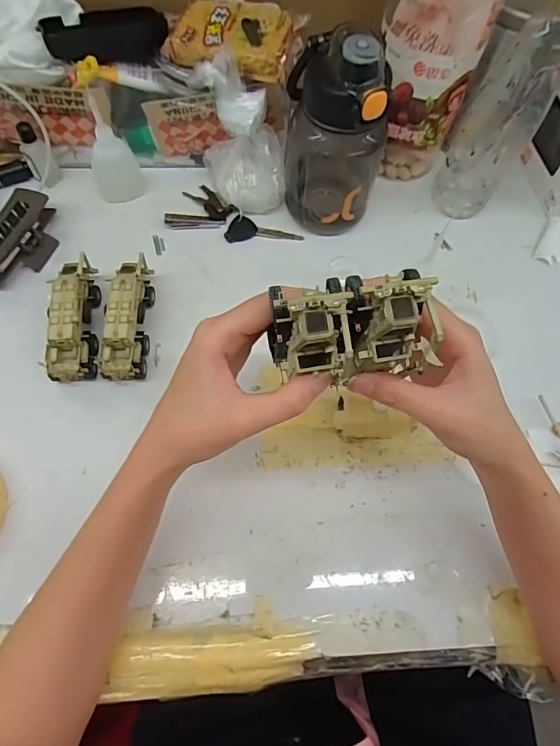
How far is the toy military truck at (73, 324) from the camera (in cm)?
39.6
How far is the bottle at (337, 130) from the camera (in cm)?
40.8
